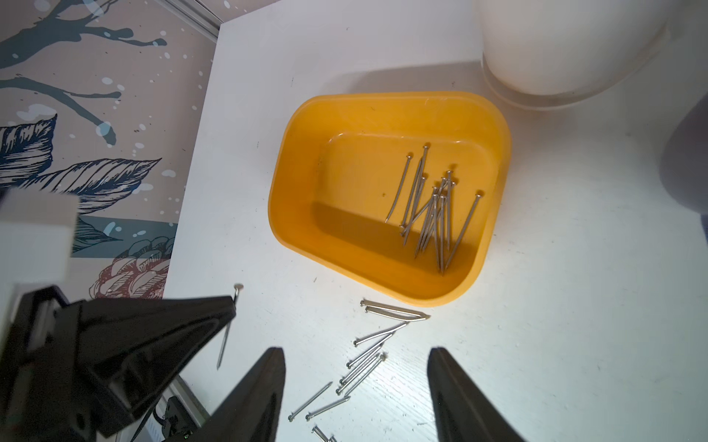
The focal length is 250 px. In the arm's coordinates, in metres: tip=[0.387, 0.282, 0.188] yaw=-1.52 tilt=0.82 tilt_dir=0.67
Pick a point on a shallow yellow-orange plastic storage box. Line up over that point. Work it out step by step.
Shallow yellow-orange plastic storage box: pixel (350, 137)
Spot straight below the gripper: (450, 303)
Gap right in the picture ≈ -0.111 m
Gap up in the picture ≈ 0.187 m
Picture right, in the arm's axes = (cos(yaw), sin(yaw)) = (cos(-1.52), sin(-1.52)) = (0.051, -0.999)
Picture up, in the arm's axes = (-sin(yaw), cos(yaw)) = (0.999, 0.051)
Move = gap right × picture right + gap up × picture up = -0.111 × (0.051, -0.999) + 0.187 × (0.999, 0.051) = (0.181, 0.120) m
New position = tip + move = (0.387, 0.282) + (0.181, 0.120) = (0.568, 0.402) m
Length of the move = √(0.181² + 0.120²) = 0.217 m
Already lined up (within 0.02 m)? 0.217 ≥ 0.02, so no
